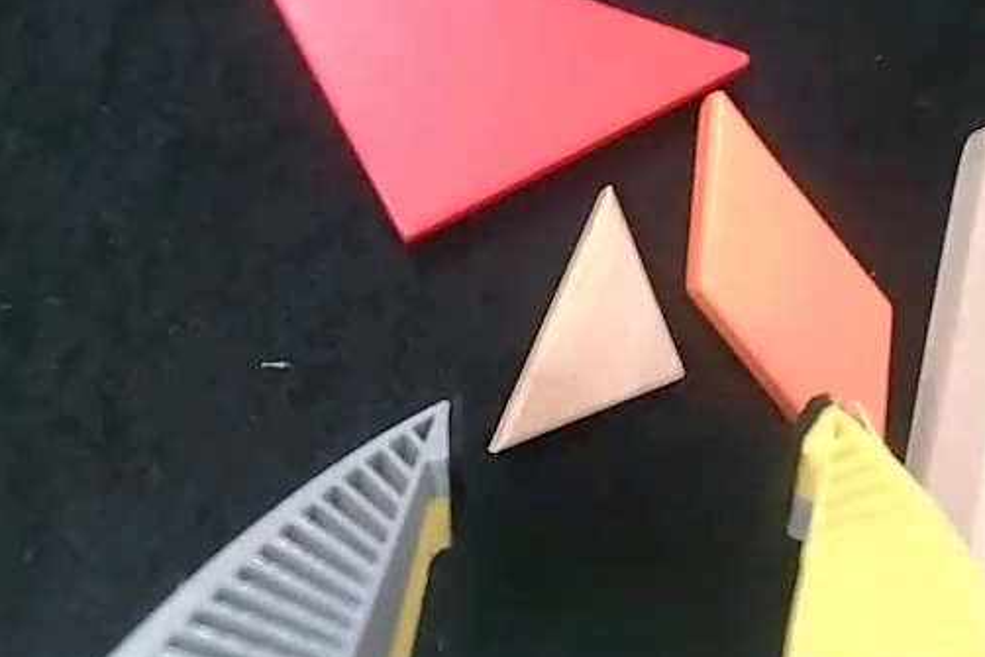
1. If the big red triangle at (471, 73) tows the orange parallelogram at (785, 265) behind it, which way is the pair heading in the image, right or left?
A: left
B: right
A
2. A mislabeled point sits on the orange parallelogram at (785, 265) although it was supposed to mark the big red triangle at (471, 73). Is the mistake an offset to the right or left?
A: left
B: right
B
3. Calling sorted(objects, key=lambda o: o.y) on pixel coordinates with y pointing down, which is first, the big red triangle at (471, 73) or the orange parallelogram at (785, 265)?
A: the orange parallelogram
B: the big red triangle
B
